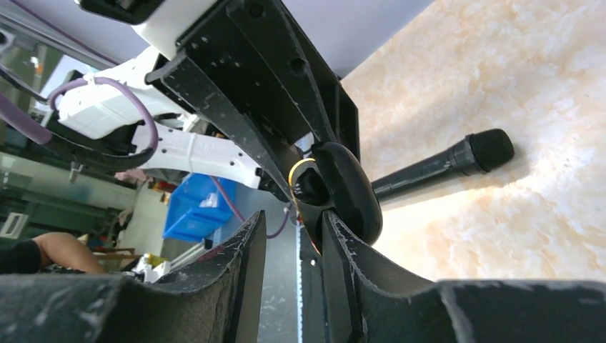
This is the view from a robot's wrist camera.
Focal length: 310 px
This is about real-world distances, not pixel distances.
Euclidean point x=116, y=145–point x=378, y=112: 41.9 centimeters.
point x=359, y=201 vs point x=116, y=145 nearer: Point x=359, y=201.
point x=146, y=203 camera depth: 448.4 centimeters.
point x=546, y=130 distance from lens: 33.3 centimeters.
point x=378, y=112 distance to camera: 55.0 centimeters.
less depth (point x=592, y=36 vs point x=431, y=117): Point x=592, y=36.
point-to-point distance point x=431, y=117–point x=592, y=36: 18.6 centimeters.
